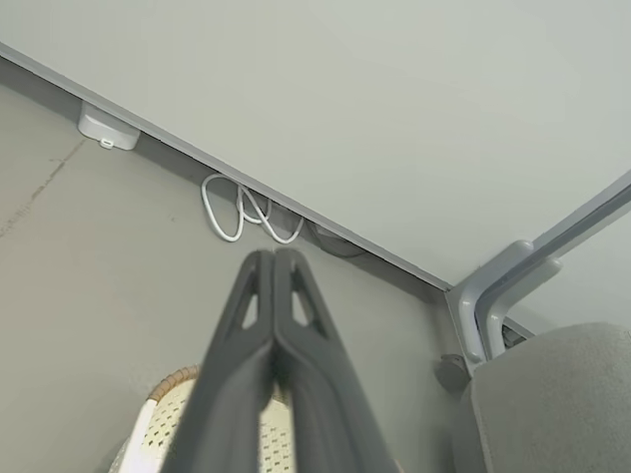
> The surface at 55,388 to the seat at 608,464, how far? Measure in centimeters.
About 58.5 cm.
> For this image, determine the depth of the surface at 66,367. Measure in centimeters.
About 51.9 cm.
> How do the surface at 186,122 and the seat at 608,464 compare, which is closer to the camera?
The seat at 608,464.
